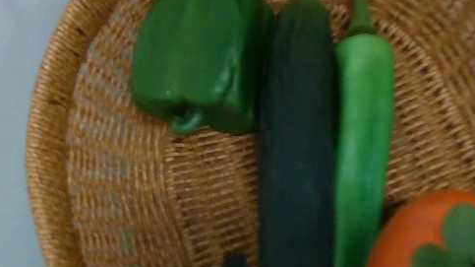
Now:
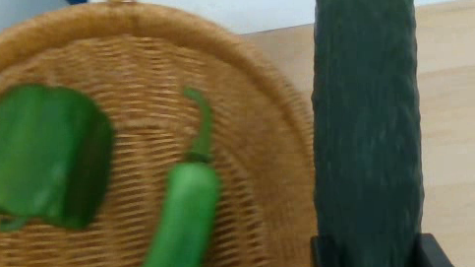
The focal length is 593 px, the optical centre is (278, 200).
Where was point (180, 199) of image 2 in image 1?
[359, 69]
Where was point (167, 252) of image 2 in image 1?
[356, 126]
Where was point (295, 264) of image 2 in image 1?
out of view
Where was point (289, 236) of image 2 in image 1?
out of view
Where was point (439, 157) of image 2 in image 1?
out of view
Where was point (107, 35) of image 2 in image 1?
out of view
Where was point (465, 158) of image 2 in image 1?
out of view
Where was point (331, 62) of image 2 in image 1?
out of view
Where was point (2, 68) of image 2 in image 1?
out of view
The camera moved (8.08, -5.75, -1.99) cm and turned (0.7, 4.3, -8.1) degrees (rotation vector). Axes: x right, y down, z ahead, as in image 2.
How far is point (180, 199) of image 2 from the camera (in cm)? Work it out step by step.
In image 1: (359, 69)
Lens distortion: small
Corrected for the turn = (359, 69) rotated by (-0.7, -4.3, 8.1) degrees = (331, 87)
Parallax in x = 331 - 180 = 151 px
Pixels from centre = 331 - 278 = 53 px
Depth = (focal length · move right - pixels from centre · move ahead) / parallax = (593 · 8.08 - 53 · (-1.99)) / 151 = (4791.44 - (-105.47)) / 151 = 4896.91 / 151 = 32.4 cm
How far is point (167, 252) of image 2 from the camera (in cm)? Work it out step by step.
In image 1: (356, 126)
Lens distortion: small
Corrected for the turn = (356, 126) rotated by (-0.7, -4.3, 8.1) degrees = (320, 142)
Parallax in x = 320 - 167 = 153 px
Pixels from centre = 320 - 278 = 42 px
Depth = (focal length · move right - pixels from centre · move ahead) / parallax = (593 · 8.08 - 42 · (-1.99)) / 153 = (4791.44 - (-83.58)) / 153 = 4875.02 / 153 = 31.9 cm
